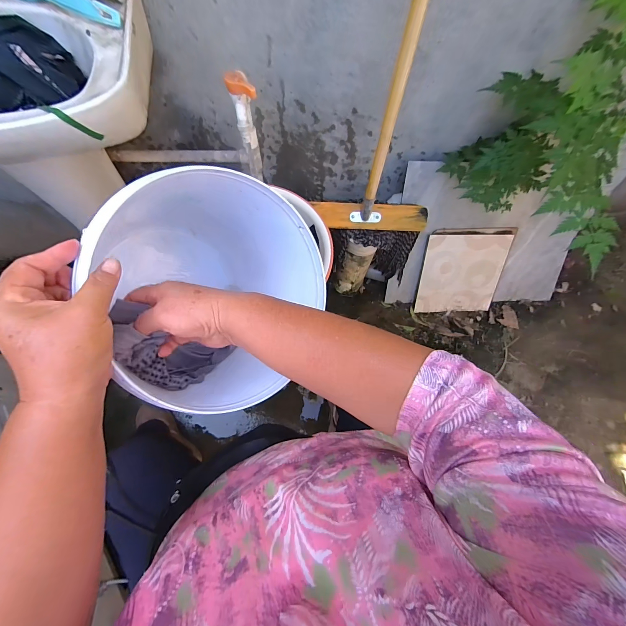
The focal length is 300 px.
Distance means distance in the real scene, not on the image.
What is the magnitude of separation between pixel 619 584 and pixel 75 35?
2.700ft

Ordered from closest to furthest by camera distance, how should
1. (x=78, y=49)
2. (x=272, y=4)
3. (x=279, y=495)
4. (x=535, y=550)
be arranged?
(x=535, y=550) → (x=279, y=495) → (x=78, y=49) → (x=272, y=4)

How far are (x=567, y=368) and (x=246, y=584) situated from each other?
4.182ft

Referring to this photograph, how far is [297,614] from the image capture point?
0.605 feet

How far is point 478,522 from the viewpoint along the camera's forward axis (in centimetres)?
17.2

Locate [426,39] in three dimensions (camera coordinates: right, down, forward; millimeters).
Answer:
(244, -585, 632)

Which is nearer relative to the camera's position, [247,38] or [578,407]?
[247,38]

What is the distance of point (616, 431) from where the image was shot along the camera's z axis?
956mm

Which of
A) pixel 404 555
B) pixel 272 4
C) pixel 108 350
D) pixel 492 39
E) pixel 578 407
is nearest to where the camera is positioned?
pixel 404 555

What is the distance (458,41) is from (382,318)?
774 mm

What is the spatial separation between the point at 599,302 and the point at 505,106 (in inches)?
37.81

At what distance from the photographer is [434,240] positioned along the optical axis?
987 mm

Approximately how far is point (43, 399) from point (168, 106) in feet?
2.41

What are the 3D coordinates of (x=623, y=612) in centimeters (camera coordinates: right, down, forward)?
(12.4, 12.0, 11.6)

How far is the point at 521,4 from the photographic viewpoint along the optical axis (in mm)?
604

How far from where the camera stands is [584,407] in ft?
3.28

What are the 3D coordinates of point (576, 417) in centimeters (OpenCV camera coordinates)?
(87.3, 34.5, 96.9)

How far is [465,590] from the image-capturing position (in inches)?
6.38

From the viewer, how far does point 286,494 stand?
269mm

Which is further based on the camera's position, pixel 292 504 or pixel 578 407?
pixel 578 407

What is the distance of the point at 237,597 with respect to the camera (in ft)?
0.67

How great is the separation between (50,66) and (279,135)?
1.591ft
